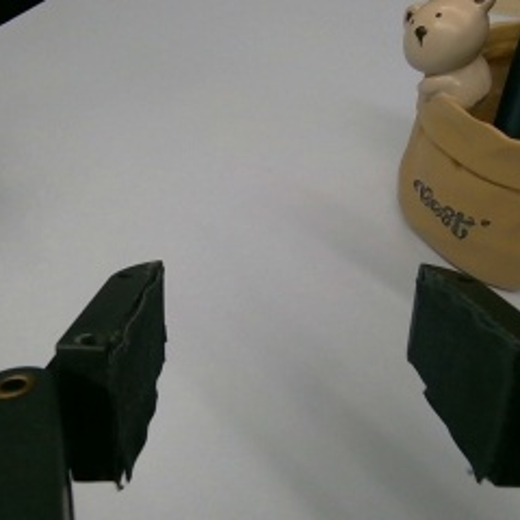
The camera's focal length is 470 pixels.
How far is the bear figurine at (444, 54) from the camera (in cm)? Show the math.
Actual size: about 2.4 cm
Edge pixels: (404, 54), (479, 54)
Size in pixels = 479 - 404 = 75 px
Distance = focal length * actual size / size in pixels = 470 * 2.4 / 75 = 15.0 cm
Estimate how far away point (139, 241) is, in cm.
25.9
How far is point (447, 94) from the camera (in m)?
0.162
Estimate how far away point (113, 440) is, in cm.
7.1
